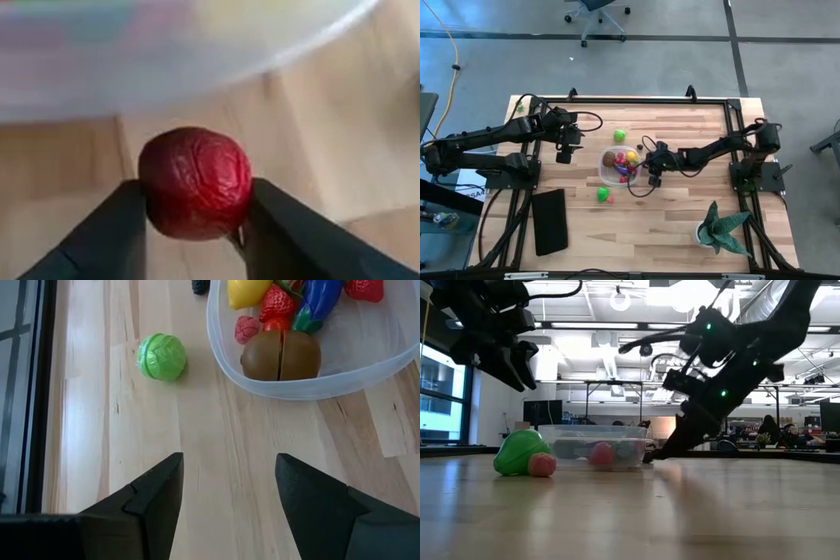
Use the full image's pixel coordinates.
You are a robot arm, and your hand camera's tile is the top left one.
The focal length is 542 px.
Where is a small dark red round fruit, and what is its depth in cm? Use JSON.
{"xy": [195, 184], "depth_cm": 9.9}
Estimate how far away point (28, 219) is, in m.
0.121
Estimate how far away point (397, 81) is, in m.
0.148
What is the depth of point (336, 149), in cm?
13.7
